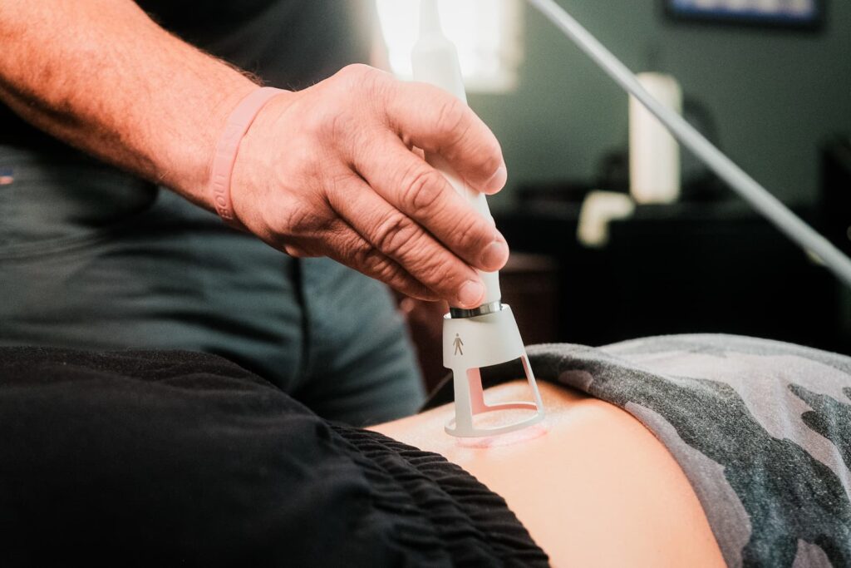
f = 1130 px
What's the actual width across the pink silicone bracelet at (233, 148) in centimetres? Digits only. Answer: 1.1
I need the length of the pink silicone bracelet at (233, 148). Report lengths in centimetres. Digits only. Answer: 6.8
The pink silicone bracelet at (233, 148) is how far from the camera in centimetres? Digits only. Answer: 60.6
